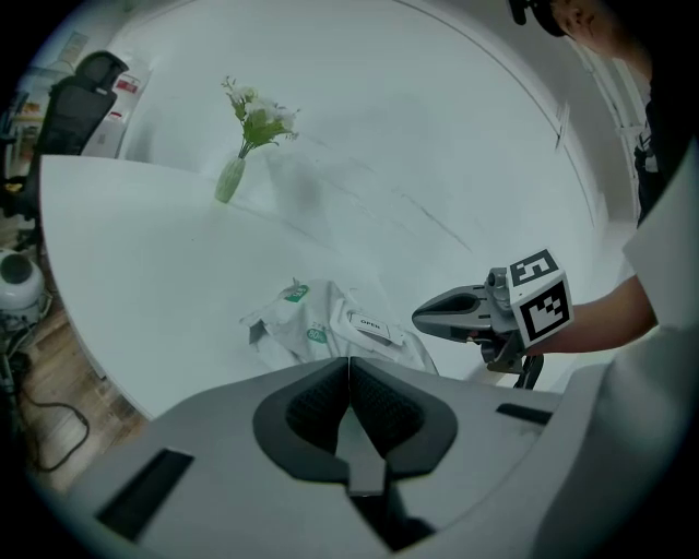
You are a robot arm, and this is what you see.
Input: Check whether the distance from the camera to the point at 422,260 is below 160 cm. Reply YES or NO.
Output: YES
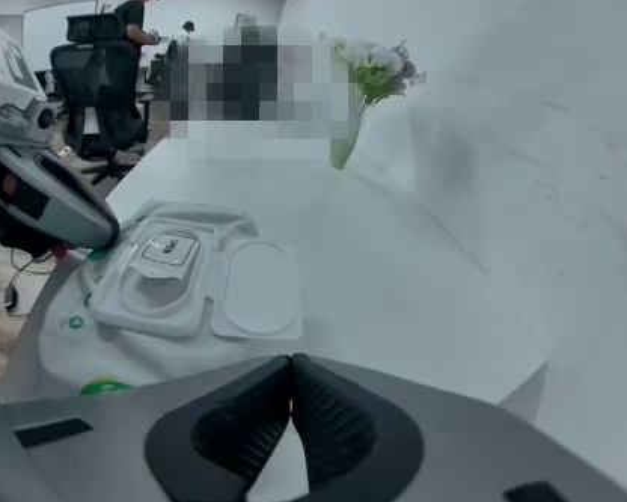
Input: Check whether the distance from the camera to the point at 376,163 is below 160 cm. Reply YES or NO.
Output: YES
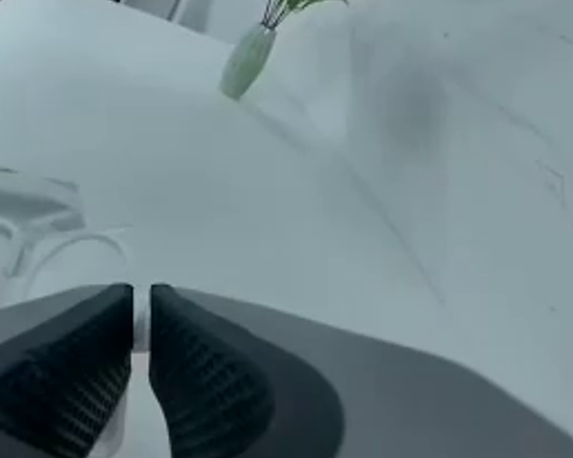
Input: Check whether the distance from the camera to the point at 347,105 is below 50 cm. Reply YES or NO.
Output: NO
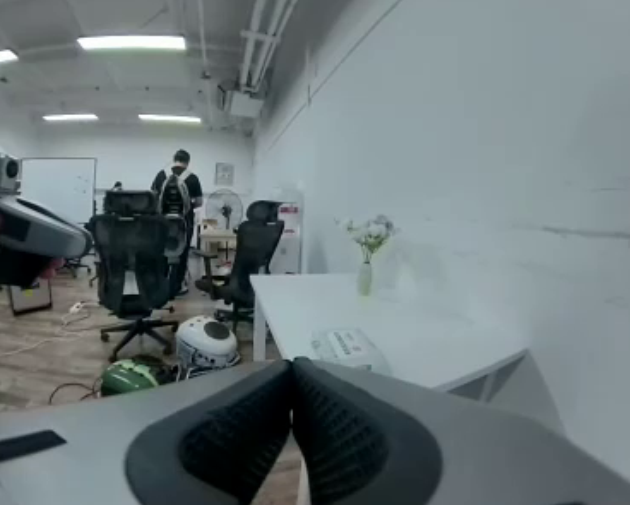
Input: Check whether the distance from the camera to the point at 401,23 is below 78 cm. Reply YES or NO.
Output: NO
